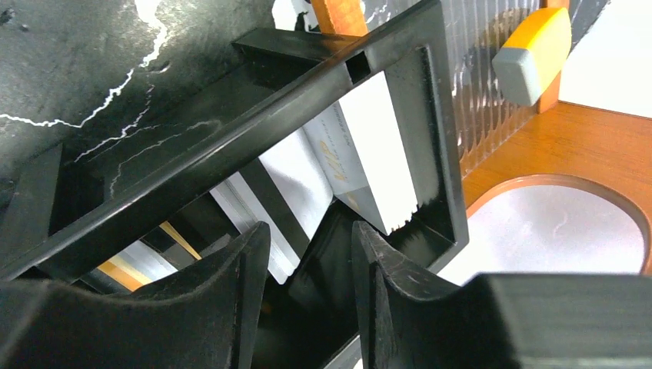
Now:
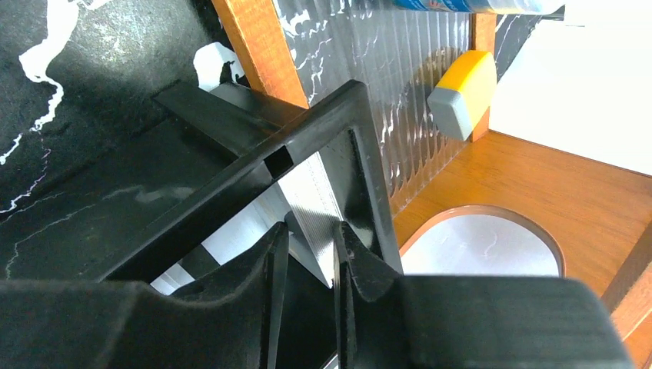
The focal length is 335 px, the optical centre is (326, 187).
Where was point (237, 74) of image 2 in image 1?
[309, 24]
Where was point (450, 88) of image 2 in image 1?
[518, 46]
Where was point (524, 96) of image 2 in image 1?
[601, 67]
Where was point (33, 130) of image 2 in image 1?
[141, 66]
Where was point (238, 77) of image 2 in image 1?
[311, 27]
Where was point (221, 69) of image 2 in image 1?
[295, 20]
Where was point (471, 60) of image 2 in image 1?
[542, 17]
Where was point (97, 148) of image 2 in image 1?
[189, 88]
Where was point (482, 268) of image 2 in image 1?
[549, 249]
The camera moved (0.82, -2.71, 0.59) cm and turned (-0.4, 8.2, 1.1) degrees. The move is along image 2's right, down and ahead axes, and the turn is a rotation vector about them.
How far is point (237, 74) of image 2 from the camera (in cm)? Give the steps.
Same point in image 1: (309, 24)
Lens distortion: small
With the camera's turn undone = (309, 24) rotated by (0.4, -8.2, -1.1) degrees = (257, 19)
Shift in y = 19 − 74 = -55 px
Pixels from centre = 19 − 187 = -168 px
Depth = (focal length × move down − pixels from centre × move ahead) / shift = (335 × (-2.71) − (-168) × 0.59) / (-55) = (-907.85 − (-99.12)) / (-55) = -808.73 / (-55) = 14.7 cm
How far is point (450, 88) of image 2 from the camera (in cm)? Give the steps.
Same point in image 1: (518, 46)
Lens distortion: small
With the camera's turn undone = (518, 46) rotated by (0.4, -8.2, -1.1) degrees = (457, 50)
Shift in y = 50 − 88 = -38 px
Pixels from centre = 50 − 187 = -137 px
Depth = (focal length × move down − pixels from centre × move ahead) / shift = (335 × (-2.71) − (-137) × 0.59) / (-38) = (-907.85 − (-80.83)) / (-38) = -827.02 / (-38) = 21.8 cm
